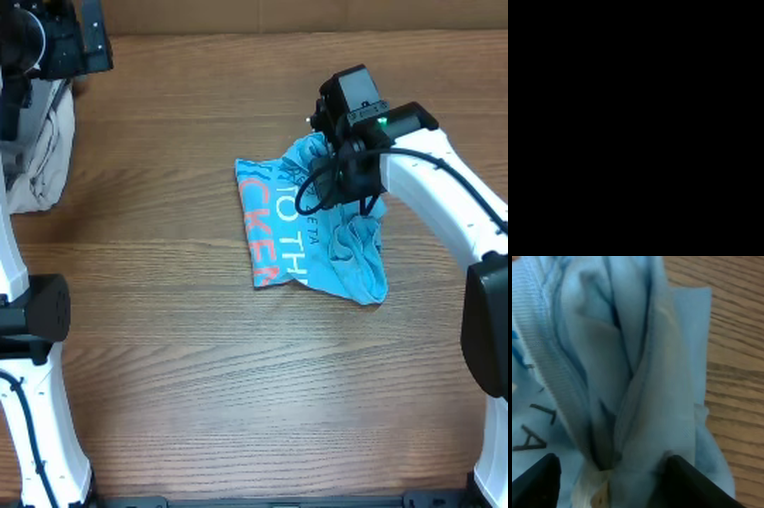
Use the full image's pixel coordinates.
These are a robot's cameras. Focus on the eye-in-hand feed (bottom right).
How far should you strafe to line up with the blue shirt located at (621, 362) in cm?
0.4 right

How far must the end effector move forward until its tips are level with the blue shirt located at (621, 362) in cm? Number only.
2.2

Up-down offset from the TCP line to the blue shirt located at (621, 362), per the wrist camera in cm?
3.8 up

